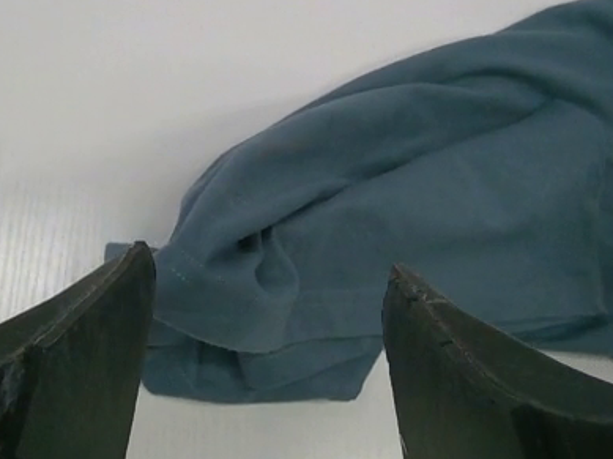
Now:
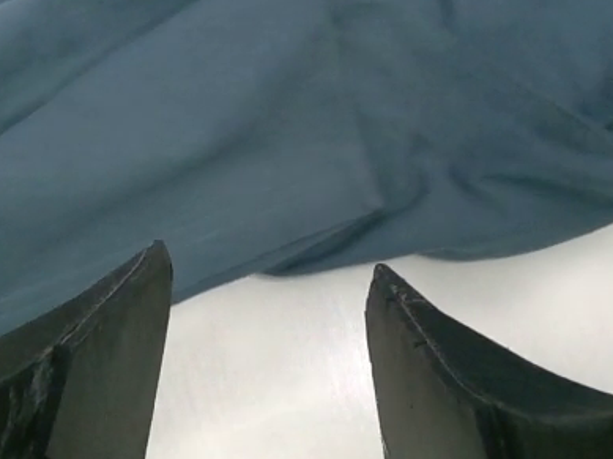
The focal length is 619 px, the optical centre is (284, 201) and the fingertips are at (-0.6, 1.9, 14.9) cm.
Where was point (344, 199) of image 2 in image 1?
[580, 297]
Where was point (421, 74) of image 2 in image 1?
out of view
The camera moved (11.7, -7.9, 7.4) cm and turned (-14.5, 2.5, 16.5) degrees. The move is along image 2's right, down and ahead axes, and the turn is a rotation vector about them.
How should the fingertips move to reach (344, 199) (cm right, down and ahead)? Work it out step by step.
Match in image 1: (580, 297)
Lens distortion: small
With the camera's turn undone = (580, 297) rotated by (14.5, -2.5, -16.5) degrees = (543, 58)
Disparity in x = 543 - 344 = 199 px
Pixels from centre = 543 - 284 = 259 px
Depth = (focal length * move right - pixels from centre * move ahead) / disparity = (619 * 11.7 - 259 * 7.4) / 199 = (7242.3 - 1916.6) / 199 = 5325.7 / 199 = 26.8 cm
Right of the camera = (x - centre x) * depth / focal length = (344 - 284) * 26.8 / 619 = 2.6 cm
Down from the camera = (y - centre y) * depth / focal length = (199 - 201) * 26.8 / 619 = -0.1 cm
From the fingertips = (right, down, depth) - fingertips = (2.6, -0.1, 26.8) - (-0.6, 1.9, 14.9) = (3.2, -2.0, 11.9) cm
Between the fingers? no
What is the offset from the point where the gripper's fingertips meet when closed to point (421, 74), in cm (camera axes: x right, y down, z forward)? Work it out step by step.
Match in image 1: out of view, so can't triangulate
Estimated depth: about 28.3 cm
Right of the camera = (x - centre x) * depth / focal length = (421 - 284) * 28.3 / 619 = 6.3 cm
Down from the camera = (y - centre y) * depth / focal length = (74 - 201) * 28.3 / 619 = -5.8 cm
From the fingertips = (right, down, depth) - fingertips = (6.3, -5.8, 28.3) - (-0.6, 1.9, 14.9) = (6.9, -7.7, 13.4) cm
Between the fingers? no
